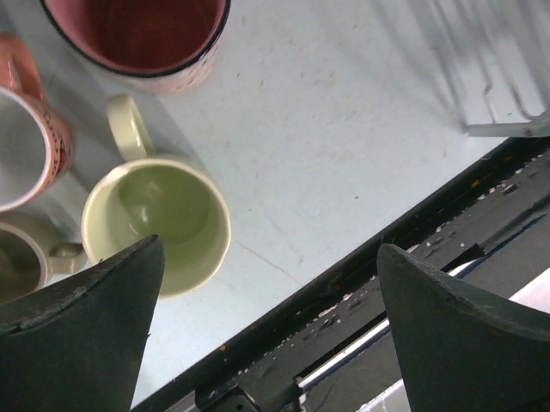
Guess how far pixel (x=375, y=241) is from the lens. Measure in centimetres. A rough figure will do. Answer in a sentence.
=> The range from the camera to pixel (x=375, y=241) is 36 centimetres.
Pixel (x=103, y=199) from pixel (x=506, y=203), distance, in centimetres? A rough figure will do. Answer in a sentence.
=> The estimated distance from pixel (x=506, y=203) to pixel (x=103, y=199) is 37 centimetres.
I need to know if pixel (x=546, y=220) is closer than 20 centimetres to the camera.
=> no
